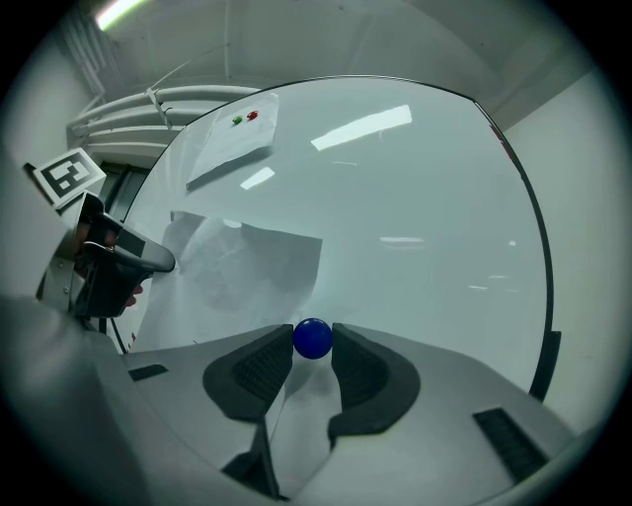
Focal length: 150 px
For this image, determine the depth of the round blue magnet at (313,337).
Looks like 9.4 cm.
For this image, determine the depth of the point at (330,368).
Looks like 10.6 cm.
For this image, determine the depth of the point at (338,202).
Looks like 15.1 cm.
